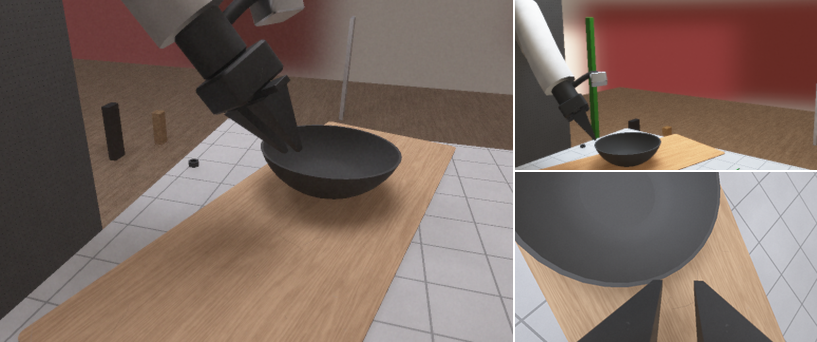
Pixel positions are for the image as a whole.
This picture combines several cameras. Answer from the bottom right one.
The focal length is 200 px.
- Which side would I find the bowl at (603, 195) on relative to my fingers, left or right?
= left
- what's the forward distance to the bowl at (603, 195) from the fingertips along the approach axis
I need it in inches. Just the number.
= 2.8
